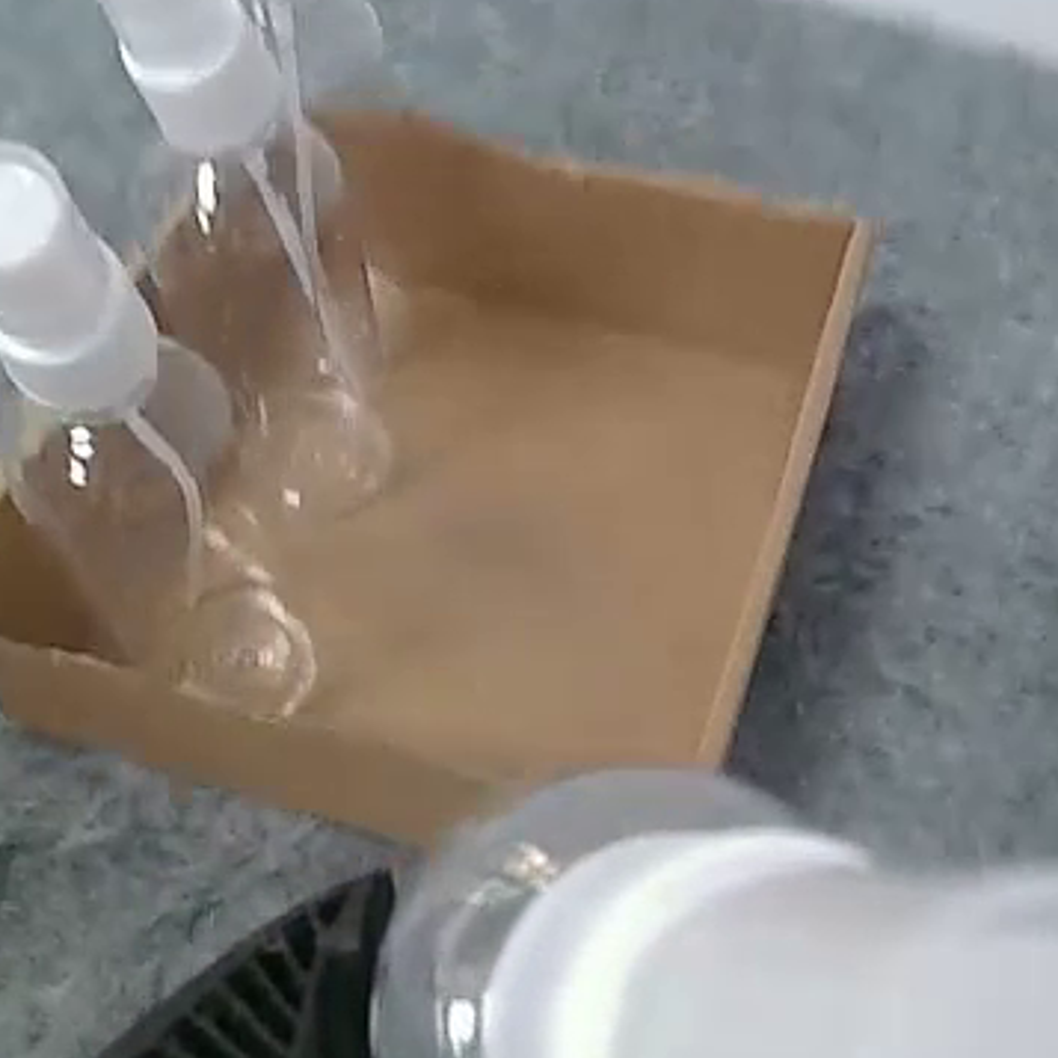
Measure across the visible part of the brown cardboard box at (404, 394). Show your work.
Physical size ≈ 16.1 cm
Edge pixels: (290, 807), (476, 139)
Apparent size = √((476 − 290)² + (807 − 139)²) = 693 px
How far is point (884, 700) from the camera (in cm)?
29.9
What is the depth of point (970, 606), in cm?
31.1
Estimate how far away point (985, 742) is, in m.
0.294
